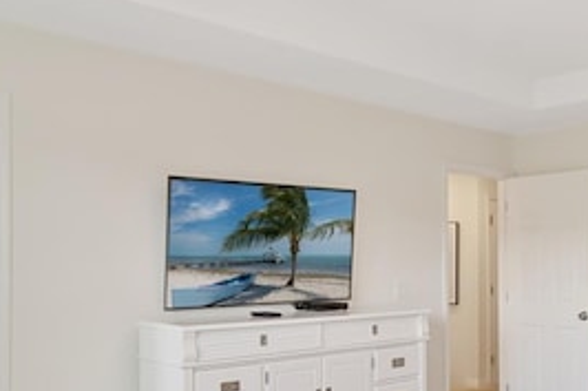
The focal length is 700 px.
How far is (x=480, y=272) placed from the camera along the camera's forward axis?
7.24m

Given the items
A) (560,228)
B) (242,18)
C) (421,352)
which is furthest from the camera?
(560,228)

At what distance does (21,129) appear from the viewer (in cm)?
336

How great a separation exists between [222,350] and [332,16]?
1.75 meters

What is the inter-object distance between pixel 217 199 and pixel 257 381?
1007 mm

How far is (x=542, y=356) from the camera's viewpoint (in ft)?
16.7

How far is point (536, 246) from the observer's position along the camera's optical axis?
17.1ft

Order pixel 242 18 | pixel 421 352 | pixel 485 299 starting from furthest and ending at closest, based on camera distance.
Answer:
pixel 485 299 → pixel 421 352 → pixel 242 18

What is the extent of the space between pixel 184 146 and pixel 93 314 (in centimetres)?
98

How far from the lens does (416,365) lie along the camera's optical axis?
407 cm

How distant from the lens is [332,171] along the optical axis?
4.43 metres

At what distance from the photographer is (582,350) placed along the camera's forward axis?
4827 mm

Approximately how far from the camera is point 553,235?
5097 mm

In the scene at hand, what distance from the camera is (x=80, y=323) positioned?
3.43 meters

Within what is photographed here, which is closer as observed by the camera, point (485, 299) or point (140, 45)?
point (140, 45)

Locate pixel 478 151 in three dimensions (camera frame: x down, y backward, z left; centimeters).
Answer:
(-33, -534, -143)

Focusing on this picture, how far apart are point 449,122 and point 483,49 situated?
1.01 meters

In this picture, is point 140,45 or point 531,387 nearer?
point 140,45

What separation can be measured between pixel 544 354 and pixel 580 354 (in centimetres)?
30

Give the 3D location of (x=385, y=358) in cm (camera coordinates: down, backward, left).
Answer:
(95, -393, -53)

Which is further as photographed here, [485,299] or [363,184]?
[485,299]

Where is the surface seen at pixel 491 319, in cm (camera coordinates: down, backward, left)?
(133, -721, -212)

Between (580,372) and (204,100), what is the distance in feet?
10.6
